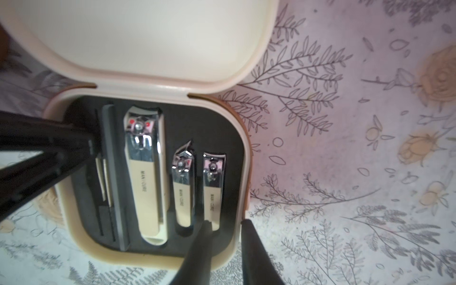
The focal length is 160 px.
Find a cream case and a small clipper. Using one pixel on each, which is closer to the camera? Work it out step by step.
Cream case: at (178, 32), depth ≈ 6.4 cm
Small clipper: at (214, 160), depth ≈ 9.0 cm
Comparison: 6.4 < 9.0
Closer: cream case
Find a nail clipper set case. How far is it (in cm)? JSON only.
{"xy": [165, 178], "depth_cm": 9.3}
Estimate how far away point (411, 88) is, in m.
0.087
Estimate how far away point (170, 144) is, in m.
0.088
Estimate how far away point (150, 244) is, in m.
0.110
